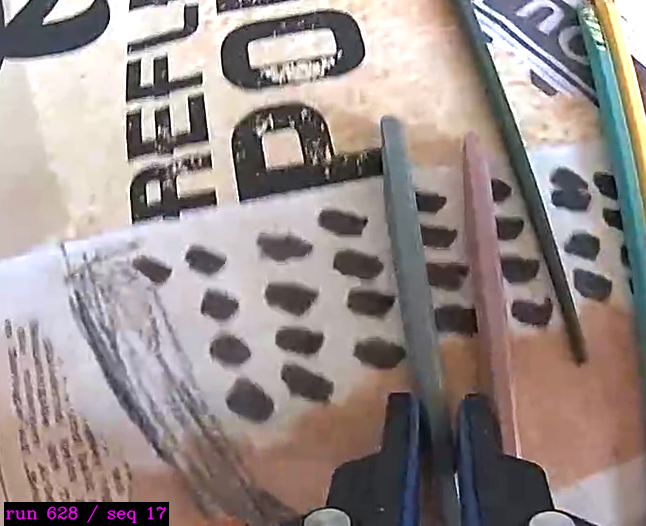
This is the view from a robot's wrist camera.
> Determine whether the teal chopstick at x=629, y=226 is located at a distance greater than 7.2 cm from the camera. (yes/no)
Yes.
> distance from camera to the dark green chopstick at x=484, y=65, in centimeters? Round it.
15 cm.
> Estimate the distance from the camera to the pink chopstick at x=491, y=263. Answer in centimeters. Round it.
13 cm.
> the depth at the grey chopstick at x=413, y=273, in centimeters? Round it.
14 cm.
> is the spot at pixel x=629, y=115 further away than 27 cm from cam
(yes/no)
No.
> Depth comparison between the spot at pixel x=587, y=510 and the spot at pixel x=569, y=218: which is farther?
The spot at pixel x=569, y=218.
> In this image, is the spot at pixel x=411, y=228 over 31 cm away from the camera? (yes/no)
No.
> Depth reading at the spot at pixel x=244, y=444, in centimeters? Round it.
12 cm.
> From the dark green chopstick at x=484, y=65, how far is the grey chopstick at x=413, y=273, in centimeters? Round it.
7 cm.
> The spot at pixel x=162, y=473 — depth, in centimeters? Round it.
12 cm.
